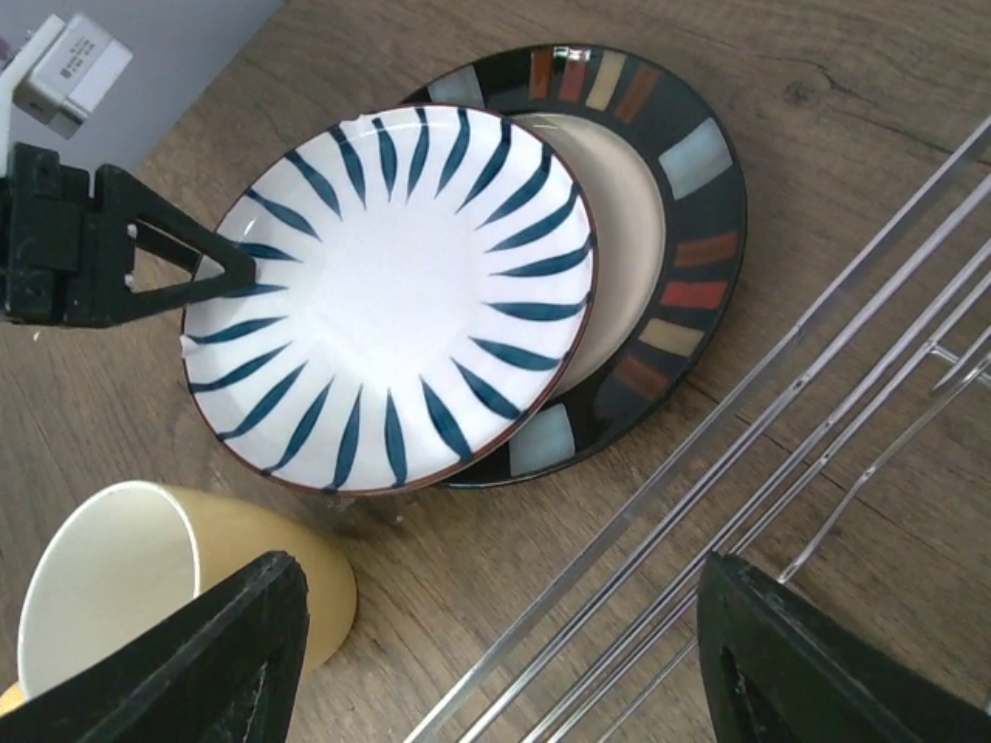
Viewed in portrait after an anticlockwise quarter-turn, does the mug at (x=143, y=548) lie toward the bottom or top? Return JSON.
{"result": "bottom"}
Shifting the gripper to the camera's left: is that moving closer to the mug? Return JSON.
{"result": "yes"}
